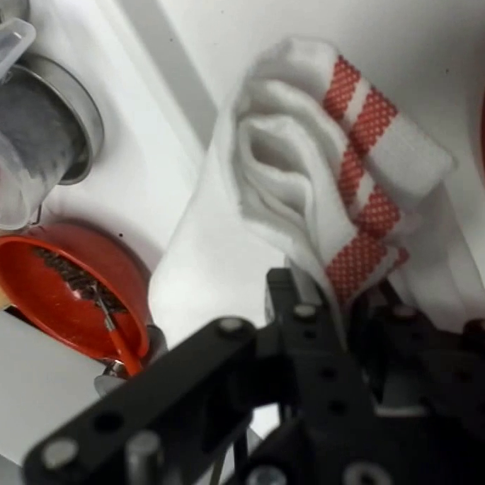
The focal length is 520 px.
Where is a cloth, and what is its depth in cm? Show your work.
Location: (324, 167)
Edge pixels: (201, 174), (405, 261)
Span in pixels = sqrt((405 - 201)^2 + (261 - 174)^2) = 222 px
Physical span: about 6.3 cm
Distance from the camera = focal length * physical span / span in pixels = 520 * 6.3 / 222 = 14.8 cm
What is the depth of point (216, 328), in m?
0.121
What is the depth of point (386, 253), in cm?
14.3
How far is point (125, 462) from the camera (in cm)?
8.7
